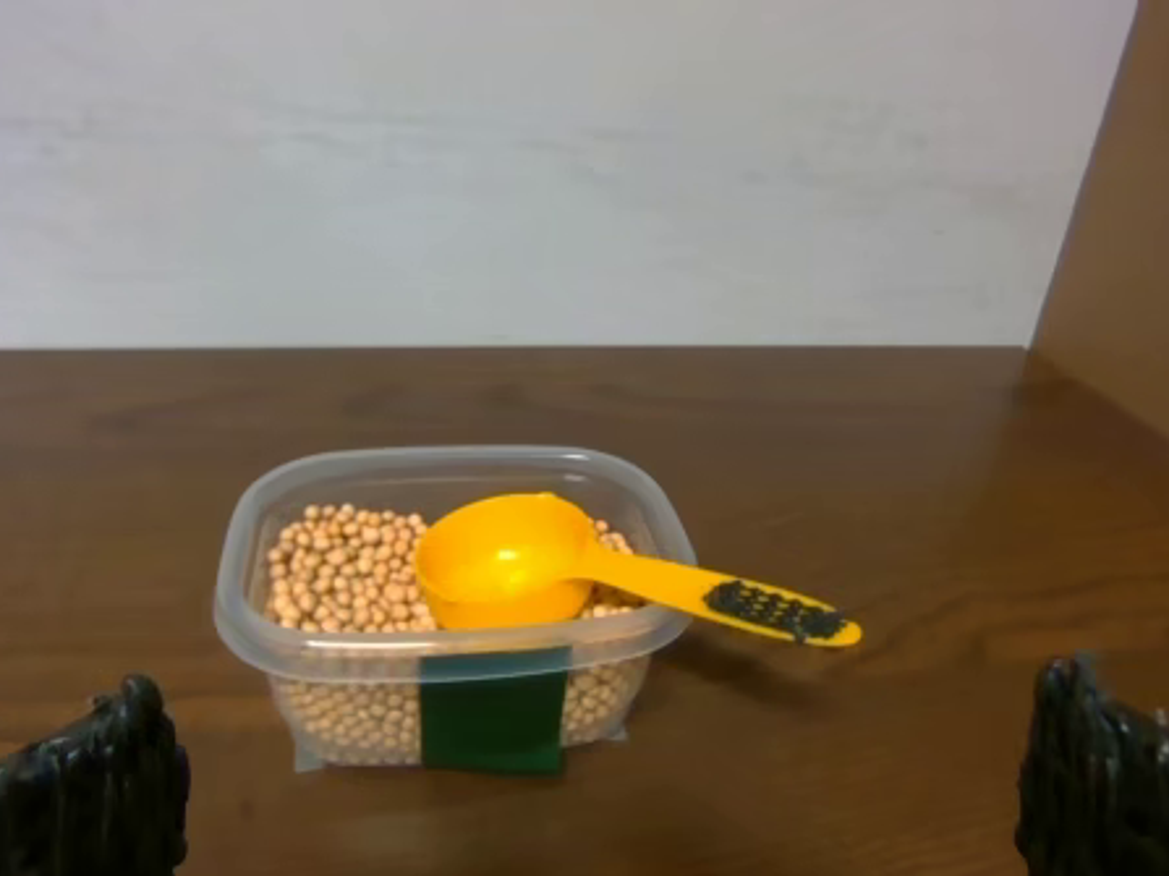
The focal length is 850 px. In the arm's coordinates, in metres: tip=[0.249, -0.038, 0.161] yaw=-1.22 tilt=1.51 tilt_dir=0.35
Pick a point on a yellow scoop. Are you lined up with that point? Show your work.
Yellow scoop: at (516, 560)
Going straight down, the gripper lands: below the picture
Offset right in the picture ≈ -0.019 m
Offset up in the picture ≈ 0.179 m
Picture right, in the arm's axes = (cos(yaw), sin(yaw)) = (cos(-1.22), sin(-1.22)) = (0.344, -0.939)
Picture up, in the arm's axes = (-sin(yaw), cos(yaw)) = (0.939, 0.344)
Move = offset right × picture right + offset up × picture up = -0.019 × (0.344, -0.939) + 0.179 × (0.939, 0.344) = (0.162, 0.079) m
Target = tip + move = (0.249, -0.038) + (0.162, 0.079) = (0.411, 0.041) m
Distance to move = √(0.162² + 0.079²) = 0.180 m
Lined up (within 0.02 m)? 0.180 ≥ 0.02, so no
